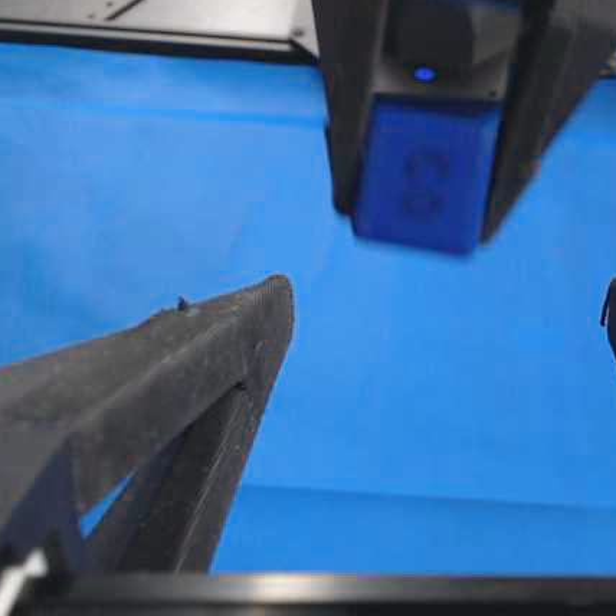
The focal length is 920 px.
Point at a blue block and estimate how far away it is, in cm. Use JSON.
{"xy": [428, 161], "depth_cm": 20.8}
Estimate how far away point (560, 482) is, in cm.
43.5
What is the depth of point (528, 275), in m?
0.525
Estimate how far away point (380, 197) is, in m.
0.212
